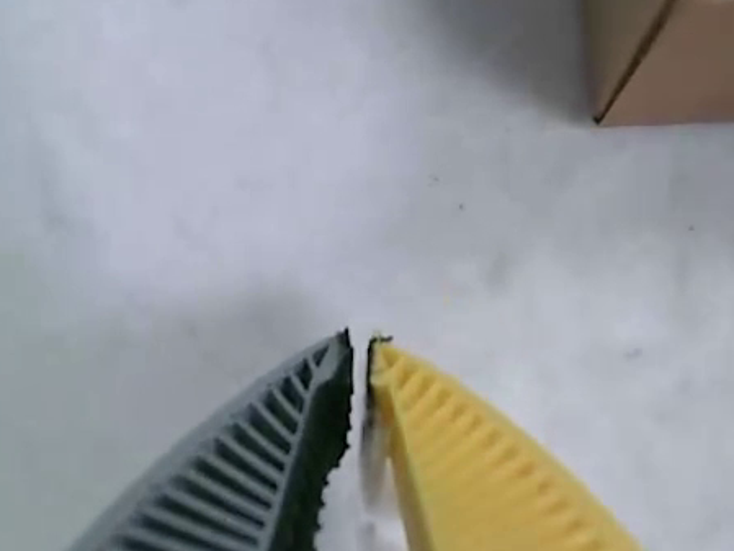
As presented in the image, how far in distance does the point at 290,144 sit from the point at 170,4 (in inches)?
1.76

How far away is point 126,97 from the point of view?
0.17m

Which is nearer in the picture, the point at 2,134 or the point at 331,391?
the point at 331,391

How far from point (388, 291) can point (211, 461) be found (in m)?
0.06

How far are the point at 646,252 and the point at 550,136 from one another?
3.1 cm

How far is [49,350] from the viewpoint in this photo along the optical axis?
0.514ft

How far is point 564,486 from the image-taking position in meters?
0.10

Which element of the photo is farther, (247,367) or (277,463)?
(247,367)

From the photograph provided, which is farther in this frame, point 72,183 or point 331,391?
point 72,183

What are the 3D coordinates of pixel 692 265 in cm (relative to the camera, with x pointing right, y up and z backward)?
(6.5, 0.2, -14.4)

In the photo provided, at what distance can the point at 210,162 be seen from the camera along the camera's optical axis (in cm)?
16.1

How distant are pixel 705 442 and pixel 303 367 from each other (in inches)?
3.05

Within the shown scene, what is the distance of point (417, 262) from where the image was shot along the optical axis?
151 mm

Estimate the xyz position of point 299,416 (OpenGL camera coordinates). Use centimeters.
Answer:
(-1.0, -2.1, -11.0)

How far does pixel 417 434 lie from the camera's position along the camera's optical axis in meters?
0.11

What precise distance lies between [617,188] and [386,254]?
49 millimetres

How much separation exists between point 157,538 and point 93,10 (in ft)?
0.42

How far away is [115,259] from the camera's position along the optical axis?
159 mm

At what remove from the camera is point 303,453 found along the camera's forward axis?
0.10 m

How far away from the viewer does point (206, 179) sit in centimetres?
16.0

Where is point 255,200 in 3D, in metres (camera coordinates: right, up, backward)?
(-0.024, 0.016, -0.158)
